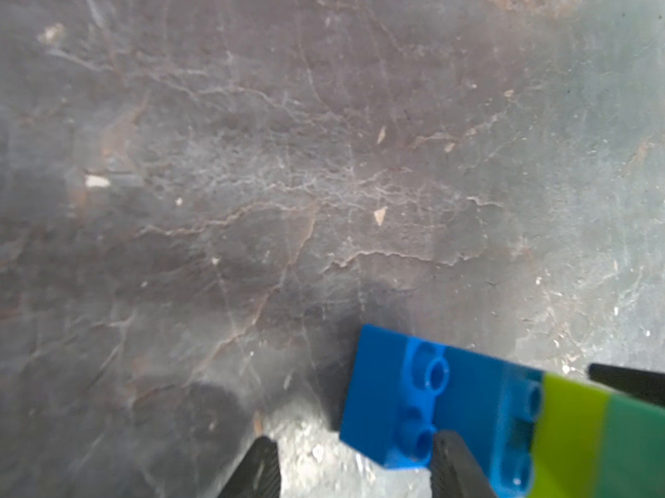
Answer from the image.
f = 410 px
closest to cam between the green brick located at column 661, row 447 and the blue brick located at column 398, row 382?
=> Closer: the green brick
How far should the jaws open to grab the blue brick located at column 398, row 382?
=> Close to 24 millimetres.
